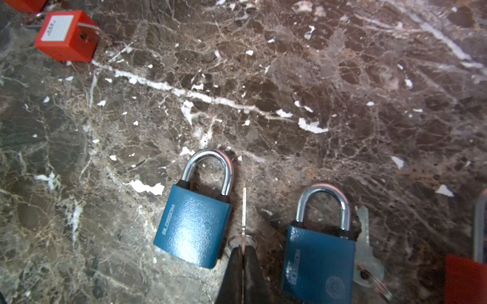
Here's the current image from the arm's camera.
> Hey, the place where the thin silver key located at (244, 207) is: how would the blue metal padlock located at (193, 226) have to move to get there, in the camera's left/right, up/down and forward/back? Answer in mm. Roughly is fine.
33 right; 8 up; 11 forward
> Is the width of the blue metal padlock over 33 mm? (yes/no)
Yes
